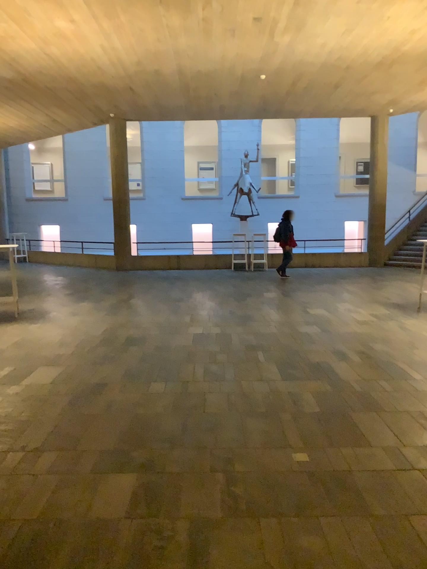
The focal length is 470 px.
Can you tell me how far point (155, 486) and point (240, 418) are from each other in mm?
1097

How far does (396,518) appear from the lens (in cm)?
243

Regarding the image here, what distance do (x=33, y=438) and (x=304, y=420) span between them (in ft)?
6.59

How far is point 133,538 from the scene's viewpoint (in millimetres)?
2301

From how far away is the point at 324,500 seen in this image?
8.51 feet

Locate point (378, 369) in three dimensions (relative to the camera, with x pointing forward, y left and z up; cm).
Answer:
(482, -169, -93)

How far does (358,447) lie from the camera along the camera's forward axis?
3189mm

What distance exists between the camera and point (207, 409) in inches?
152

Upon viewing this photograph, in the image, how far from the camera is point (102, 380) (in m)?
4.56

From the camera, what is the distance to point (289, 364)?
4980 mm

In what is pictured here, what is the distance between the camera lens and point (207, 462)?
2998 millimetres

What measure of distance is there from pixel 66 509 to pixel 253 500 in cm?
101

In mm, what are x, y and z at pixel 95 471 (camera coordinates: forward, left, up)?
(2902, 720, -1188)

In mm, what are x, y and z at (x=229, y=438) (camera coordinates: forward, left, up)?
(3334, -117, -1129)

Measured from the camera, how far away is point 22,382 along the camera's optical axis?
14.9 feet
